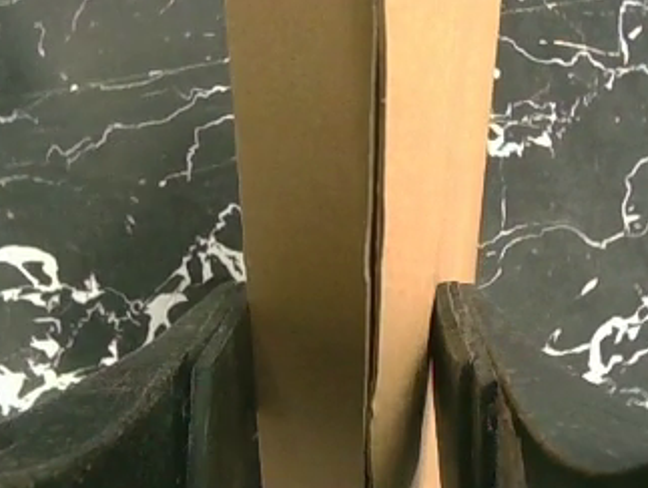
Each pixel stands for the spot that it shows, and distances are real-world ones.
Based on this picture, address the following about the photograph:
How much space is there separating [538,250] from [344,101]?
242 mm

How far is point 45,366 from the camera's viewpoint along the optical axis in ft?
0.856

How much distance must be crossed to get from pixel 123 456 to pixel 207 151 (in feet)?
0.757

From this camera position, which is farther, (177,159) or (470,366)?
(177,159)

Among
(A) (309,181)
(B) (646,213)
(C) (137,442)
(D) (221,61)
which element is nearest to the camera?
(C) (137,442)

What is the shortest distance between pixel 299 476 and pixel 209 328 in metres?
0.033

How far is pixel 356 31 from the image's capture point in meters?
0.093

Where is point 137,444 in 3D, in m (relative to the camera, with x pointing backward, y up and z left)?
(-0.080, -0.020, 0.018)

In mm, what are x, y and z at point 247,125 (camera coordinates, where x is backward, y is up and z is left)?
(-105, 16, 10)

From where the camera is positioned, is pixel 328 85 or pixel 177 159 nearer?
pixel 328 85

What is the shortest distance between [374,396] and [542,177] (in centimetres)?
23.6

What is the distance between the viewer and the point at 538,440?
6.9 centimetres

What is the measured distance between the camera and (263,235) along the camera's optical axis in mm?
114

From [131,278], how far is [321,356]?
169 millimetres

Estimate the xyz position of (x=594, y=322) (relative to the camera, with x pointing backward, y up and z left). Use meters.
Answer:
(-0.320, -0.032, -0.112)

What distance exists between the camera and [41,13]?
0.297m

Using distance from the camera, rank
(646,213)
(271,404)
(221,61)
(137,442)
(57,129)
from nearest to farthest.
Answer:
1. (137,442)
2. (271,404)
3. (57,129)
4. (221,61)
5. (646,213)

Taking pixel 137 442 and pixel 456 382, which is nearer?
pixel 137 442

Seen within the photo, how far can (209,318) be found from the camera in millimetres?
127

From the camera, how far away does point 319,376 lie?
0.123m

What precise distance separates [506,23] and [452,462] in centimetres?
28.3

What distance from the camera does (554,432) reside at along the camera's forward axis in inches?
2.88

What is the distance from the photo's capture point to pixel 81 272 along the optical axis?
273mm
